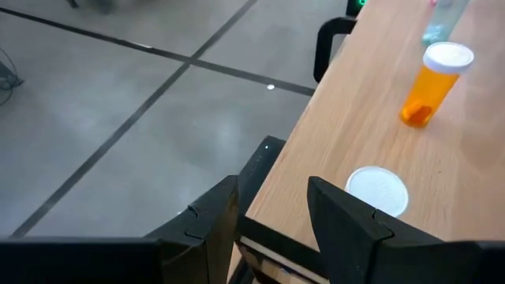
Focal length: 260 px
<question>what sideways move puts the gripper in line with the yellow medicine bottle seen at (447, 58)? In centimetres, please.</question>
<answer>11.2 cm to the right</answer>
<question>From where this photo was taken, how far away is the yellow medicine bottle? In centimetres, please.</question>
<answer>about 16.0 cm</answer>
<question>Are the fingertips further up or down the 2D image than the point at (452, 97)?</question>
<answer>down</answer>
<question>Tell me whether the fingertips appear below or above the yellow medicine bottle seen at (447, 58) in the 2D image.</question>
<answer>below</answer>
